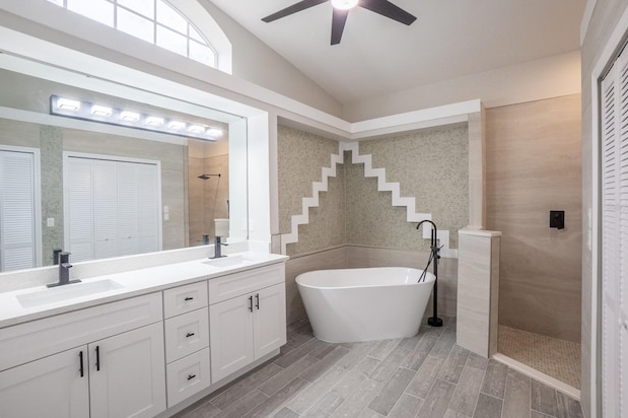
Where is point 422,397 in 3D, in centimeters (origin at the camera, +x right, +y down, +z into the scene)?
(75, 130, 203)

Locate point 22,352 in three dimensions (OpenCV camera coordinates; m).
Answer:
(-1.29, 0.64, 1.32)

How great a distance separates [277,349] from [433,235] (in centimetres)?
206

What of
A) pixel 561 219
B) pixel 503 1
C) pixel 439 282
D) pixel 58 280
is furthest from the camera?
pixel 439 282

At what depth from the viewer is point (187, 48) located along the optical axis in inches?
102

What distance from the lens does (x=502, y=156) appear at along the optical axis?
3.06 m

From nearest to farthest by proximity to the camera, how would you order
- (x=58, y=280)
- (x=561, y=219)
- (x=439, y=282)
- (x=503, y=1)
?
(x=58, y=280), (x=503, y=1), (x=561, y=219), (x=439, y=282)

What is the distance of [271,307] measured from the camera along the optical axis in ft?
8.19

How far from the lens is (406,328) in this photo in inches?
113

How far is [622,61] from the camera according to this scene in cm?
115

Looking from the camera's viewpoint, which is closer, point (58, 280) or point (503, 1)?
point (58, 280)

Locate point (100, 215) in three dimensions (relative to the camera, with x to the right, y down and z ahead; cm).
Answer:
(-149, 5, 208)

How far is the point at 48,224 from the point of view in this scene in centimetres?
186

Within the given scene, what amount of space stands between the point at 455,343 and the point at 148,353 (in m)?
2.57

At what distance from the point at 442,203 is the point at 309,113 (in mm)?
1847

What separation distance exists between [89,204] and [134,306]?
87 centimetres

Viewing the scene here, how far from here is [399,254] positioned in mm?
3737

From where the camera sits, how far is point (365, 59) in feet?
10.3

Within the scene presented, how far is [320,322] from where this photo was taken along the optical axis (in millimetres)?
2863

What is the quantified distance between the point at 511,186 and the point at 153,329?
3.38 metres

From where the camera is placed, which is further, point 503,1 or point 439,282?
point 439,282

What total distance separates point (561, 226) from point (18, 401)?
3.99 m

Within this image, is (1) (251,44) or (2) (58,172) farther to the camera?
(1) (251,44)
